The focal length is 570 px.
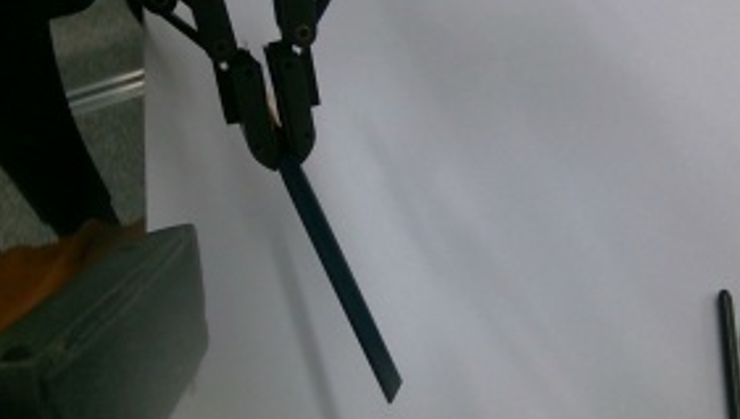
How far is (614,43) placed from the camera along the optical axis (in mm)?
326

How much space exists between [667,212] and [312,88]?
176 millimetres

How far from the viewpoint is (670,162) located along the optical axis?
275 millimetres

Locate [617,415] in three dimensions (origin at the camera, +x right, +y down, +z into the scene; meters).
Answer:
(0.097, 0.081, 0.216)

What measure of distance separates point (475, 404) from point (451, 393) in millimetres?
10

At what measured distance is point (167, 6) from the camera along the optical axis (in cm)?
17.3

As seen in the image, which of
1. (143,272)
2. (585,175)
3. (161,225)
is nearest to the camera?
(143,272)

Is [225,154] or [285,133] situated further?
[225,154]

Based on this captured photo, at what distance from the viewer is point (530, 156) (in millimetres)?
291

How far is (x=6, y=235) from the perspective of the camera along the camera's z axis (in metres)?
1.172

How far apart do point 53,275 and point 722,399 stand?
37.2cm

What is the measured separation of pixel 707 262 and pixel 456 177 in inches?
4.84

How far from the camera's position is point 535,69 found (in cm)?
32.3

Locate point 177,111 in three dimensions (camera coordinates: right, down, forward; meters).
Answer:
(-0.113, -0.058, 0.348)

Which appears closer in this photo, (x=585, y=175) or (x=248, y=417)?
(x=248, y=417)

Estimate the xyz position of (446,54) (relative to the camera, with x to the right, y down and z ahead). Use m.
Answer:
(0.047, -0.094, 0.342)

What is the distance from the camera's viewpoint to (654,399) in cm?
21.7

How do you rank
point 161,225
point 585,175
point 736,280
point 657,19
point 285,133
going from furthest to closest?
point 657,19 → point 161,225 → point 585,175 → point 736,280 → point 285,133

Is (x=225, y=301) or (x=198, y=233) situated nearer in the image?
(x=225, y=301)

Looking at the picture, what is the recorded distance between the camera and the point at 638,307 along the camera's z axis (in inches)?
9.36

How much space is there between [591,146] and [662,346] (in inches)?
4.29

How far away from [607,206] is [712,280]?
5.6 centimetres

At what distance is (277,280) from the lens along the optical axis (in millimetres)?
275
